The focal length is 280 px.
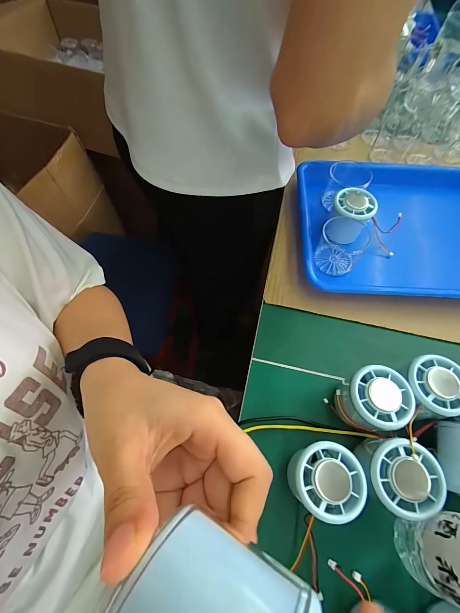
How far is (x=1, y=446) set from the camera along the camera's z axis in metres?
0.20

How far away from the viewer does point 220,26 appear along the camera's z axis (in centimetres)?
18.9

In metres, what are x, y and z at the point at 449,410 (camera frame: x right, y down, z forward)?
(0.200, 0.095, 0.258)

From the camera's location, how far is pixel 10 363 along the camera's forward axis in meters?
0.21

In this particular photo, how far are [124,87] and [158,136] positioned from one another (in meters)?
0.05

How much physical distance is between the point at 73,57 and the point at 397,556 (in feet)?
4.46

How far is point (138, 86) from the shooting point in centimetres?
24.5

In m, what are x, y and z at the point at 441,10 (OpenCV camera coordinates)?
(0.698, -0.978, 0.932)

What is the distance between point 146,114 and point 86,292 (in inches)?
7.46

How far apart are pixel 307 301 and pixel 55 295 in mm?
289

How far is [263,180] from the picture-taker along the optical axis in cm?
33.0

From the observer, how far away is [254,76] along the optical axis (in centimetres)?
24.2

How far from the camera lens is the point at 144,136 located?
0.29 metres

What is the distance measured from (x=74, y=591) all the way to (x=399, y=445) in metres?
0.38

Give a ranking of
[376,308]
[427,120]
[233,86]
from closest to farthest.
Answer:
[233,86] → [376,308] → [427,120]

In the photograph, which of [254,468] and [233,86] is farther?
[233,86]

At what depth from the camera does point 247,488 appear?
0.14 meters

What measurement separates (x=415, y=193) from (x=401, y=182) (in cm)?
3.7

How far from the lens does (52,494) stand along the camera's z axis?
0.870 feet

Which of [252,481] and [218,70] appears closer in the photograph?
[252,481]

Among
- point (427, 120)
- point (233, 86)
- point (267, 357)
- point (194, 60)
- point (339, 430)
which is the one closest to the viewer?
point (194, 60)

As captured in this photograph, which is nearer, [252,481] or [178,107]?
[252,481]

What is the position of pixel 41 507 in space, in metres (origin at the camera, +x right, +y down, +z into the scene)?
(-0.172, 0.184, 0.258)
